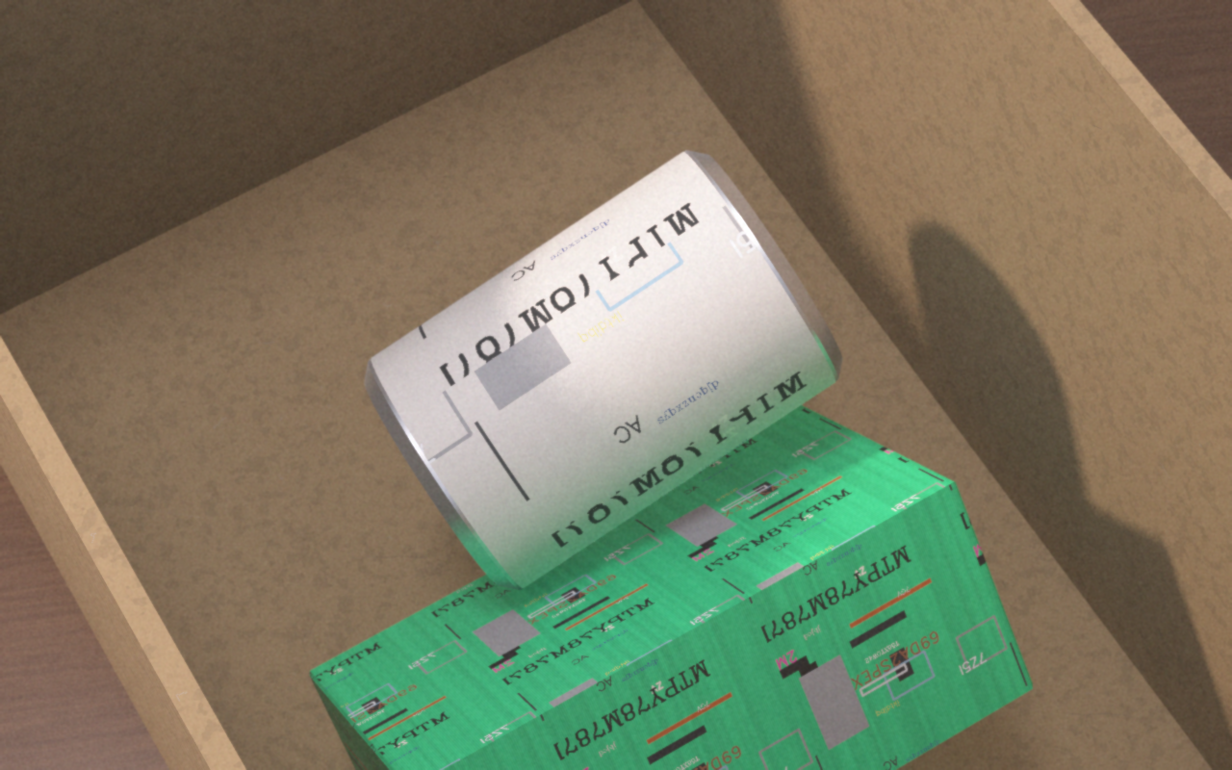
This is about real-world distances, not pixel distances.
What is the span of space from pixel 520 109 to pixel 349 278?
0.270ft

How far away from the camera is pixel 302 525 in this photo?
0.81 metres

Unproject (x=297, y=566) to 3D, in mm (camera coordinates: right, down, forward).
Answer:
(-94, 54, 808)

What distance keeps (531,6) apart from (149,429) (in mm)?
183

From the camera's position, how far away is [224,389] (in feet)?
2.75

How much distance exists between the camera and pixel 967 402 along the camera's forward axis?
0.81 m

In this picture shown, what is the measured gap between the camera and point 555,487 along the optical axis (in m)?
0.70

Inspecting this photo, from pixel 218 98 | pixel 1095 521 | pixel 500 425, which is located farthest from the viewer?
pixel 218 98

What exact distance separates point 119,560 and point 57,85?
0.25 metres

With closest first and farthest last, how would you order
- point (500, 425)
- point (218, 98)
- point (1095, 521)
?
point (500, 425)
point (1095, 521)
point (218, 98)

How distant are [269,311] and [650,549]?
0.18 meters

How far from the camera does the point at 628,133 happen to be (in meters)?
0.88

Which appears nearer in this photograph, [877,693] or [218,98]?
[877,693]

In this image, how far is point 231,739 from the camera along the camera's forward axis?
2.568ft

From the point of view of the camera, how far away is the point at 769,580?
68.4cm

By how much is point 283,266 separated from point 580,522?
190mm

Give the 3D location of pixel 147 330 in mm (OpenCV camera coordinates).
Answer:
(-146, -17, 847)

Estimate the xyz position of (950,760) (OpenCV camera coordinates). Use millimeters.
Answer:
(95, 107, 777)

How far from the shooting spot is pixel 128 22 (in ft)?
2.53

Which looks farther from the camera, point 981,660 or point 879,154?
point 879,154

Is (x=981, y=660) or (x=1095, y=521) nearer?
(x=981, y=660)

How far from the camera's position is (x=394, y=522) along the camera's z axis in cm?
81.5

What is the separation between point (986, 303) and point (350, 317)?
0.21m
